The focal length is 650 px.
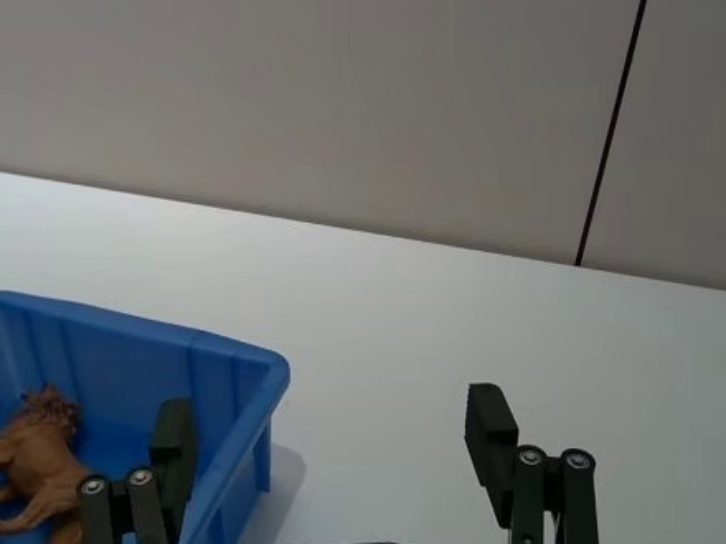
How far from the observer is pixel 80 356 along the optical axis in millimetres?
338

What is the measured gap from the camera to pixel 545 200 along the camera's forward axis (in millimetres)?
523

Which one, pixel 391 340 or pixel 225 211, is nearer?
pixel 391 340

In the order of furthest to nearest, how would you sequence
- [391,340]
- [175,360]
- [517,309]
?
[517,309] → [391,340] → [175,360]

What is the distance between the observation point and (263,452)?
1.025 feet

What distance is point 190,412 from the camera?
0.525 feet

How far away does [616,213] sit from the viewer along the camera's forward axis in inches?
20.29

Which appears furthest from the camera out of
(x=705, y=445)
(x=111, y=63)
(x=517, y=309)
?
(x=111, y=63)

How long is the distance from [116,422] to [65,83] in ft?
1.154

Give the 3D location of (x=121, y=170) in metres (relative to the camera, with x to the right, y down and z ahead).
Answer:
(-0.229, -0.096, 0.597)

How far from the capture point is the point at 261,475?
1.054 ft

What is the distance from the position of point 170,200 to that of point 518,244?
317mm

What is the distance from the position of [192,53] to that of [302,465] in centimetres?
34.9

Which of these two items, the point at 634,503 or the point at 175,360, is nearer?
the point at 175,360

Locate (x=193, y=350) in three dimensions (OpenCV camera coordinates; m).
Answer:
(-0.083, 0.038, 0.315)

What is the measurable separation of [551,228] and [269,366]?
0.310 m

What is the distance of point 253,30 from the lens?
0.502 meters

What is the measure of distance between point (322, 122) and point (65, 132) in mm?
254

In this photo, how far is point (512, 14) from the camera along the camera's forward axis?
0.457 m

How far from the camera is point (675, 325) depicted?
1.569 ft

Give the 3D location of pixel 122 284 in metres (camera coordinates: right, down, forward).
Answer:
(-0.181, 0.009, 0.479)

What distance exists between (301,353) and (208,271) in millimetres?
119

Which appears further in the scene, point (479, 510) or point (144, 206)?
point (144, 206)
